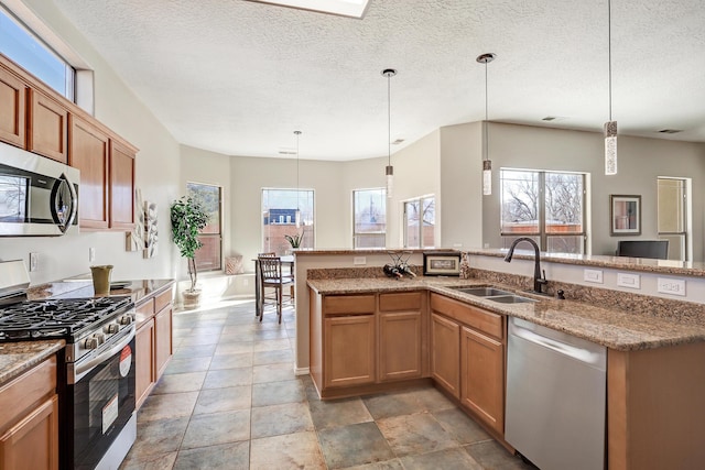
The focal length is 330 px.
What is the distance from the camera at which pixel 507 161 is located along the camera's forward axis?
4.90 metres

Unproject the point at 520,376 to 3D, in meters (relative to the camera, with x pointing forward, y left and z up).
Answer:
(1.79, -0.92, -0.78)

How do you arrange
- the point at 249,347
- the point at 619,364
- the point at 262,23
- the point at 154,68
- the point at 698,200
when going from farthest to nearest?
the point at 698,200
the point at 249,347
the point at 154,68
the point at 262,23
the point at 619,364

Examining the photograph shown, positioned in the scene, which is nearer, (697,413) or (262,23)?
(697,413)

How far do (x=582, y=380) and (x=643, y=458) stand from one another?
335mm

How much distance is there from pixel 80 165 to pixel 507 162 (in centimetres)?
497

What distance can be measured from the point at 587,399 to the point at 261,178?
6.54 m

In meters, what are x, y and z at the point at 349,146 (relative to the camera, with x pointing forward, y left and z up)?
(6.17, 0.05, 1.66)

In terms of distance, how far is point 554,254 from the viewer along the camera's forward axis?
244 centimetres

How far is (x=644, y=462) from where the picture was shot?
1.34 metres

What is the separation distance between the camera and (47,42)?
2389mm

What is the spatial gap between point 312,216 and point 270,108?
330 centimetres

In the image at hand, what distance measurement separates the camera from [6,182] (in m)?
1.48

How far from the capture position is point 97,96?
9.48 ft

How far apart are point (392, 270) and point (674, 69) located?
11.6ft

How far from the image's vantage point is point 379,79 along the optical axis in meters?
3.45

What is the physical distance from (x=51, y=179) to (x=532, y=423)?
2857 mm

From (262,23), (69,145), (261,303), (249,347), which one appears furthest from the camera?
(261,303)

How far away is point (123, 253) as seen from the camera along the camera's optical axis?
11.4 feet

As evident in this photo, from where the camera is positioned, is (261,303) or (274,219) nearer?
(261,303)

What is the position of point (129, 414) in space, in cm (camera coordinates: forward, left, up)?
(192, 131, -105)

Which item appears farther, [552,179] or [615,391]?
[552,179]

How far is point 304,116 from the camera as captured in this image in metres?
4.52
